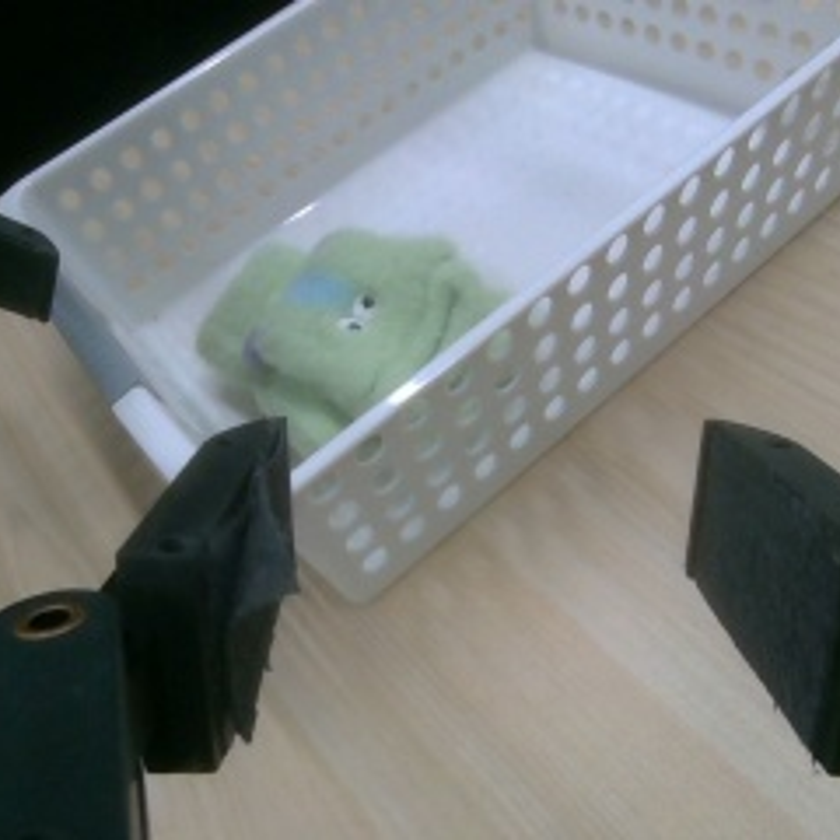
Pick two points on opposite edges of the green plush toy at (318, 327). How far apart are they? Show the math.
Real size ≈ 8.3 cm
Edge pixels: (248, 386), (426, 238)
Apparent size = √((426 - 248)² + (386 - 238)²) = 231 px
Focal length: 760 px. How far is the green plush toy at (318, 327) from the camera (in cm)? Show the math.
Depth = focal length · real size / apparent size = 760 · 8.3 / 231 = 27.3 cm
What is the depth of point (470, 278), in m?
0.25
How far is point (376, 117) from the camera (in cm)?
37.4
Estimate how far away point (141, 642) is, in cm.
6.7
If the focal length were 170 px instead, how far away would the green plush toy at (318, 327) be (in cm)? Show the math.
Depth = focal length · real size / apparent size = 170 · 8.3 / 231 = 6.1 cm
